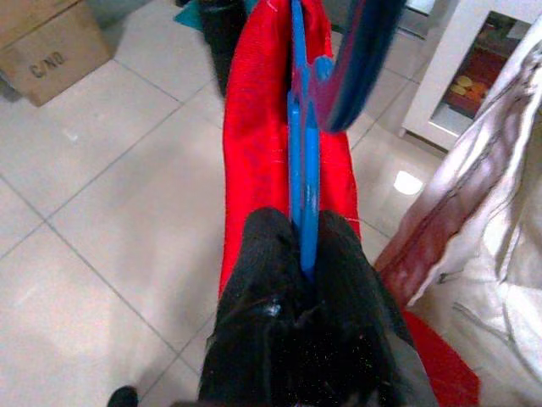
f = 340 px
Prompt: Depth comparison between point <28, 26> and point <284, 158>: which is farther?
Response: point <28, 26>

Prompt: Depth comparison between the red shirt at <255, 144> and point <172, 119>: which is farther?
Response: point <172, 119>

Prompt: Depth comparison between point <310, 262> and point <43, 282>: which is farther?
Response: point <43, 282>

